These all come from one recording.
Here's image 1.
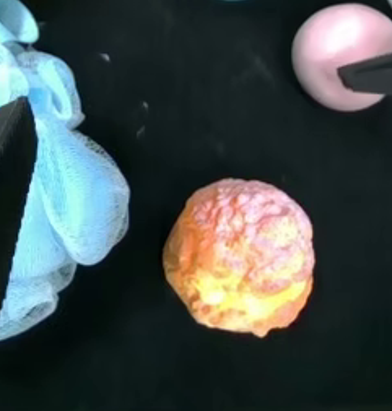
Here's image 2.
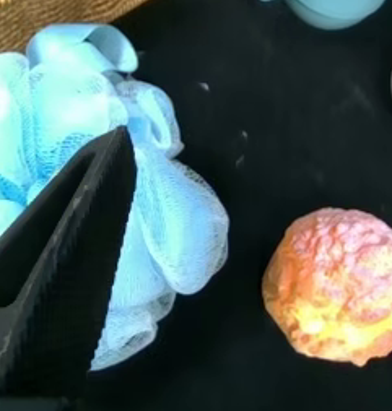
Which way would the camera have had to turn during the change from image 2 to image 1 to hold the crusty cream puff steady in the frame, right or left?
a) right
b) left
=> b
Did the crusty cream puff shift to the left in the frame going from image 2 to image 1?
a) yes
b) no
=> a
